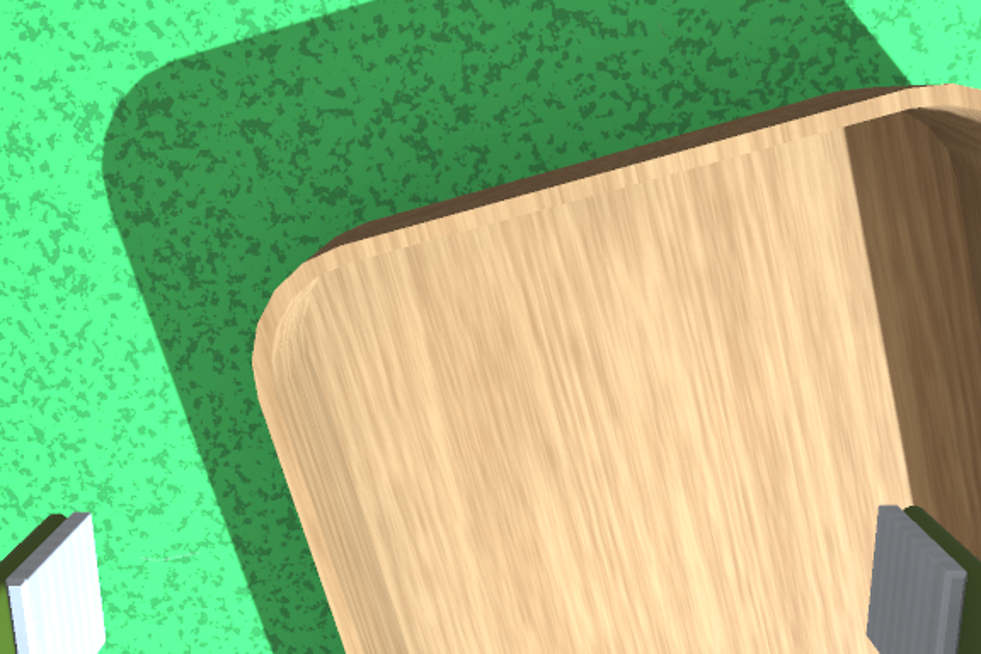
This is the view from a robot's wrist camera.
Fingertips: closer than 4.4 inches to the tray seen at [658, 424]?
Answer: no
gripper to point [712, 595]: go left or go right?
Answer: Going by the photo, right.
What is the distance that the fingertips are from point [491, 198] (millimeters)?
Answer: Roughly 139 millimeters.
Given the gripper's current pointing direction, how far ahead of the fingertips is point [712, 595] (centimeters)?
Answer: Looks like 16.4 centimeters.
